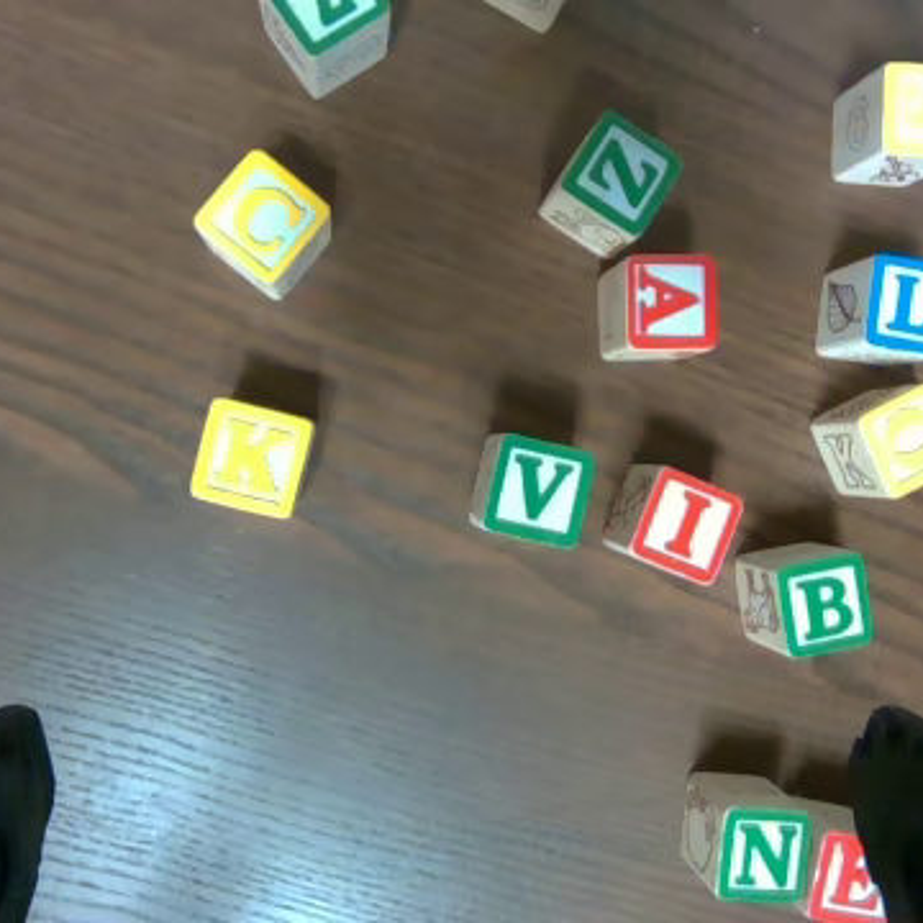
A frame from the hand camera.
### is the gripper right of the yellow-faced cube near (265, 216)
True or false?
True.

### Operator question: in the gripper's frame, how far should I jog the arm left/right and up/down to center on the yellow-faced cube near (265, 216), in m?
Left: 0.052 m; up: 0.030 m.

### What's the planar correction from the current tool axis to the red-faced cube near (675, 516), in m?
Right: 0.072 m; down: 0.056 m.

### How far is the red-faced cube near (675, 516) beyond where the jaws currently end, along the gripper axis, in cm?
15.4 cm.

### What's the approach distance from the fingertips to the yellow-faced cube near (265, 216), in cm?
17.9 cm.

